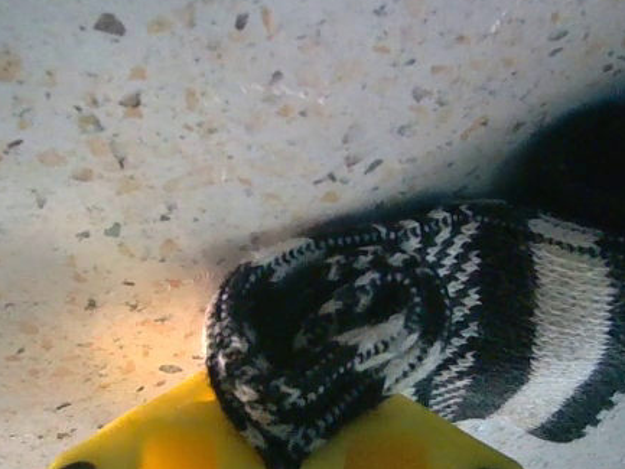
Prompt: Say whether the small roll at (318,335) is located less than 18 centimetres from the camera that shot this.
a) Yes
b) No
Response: a

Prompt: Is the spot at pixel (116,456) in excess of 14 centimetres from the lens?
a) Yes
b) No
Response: b

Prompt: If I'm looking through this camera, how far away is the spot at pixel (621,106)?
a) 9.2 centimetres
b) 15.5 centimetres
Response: a

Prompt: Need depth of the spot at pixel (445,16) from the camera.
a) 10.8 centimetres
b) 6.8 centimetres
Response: b

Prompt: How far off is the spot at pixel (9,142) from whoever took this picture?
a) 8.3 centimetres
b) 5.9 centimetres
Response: b

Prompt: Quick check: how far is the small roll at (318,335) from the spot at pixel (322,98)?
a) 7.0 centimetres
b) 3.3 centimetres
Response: b

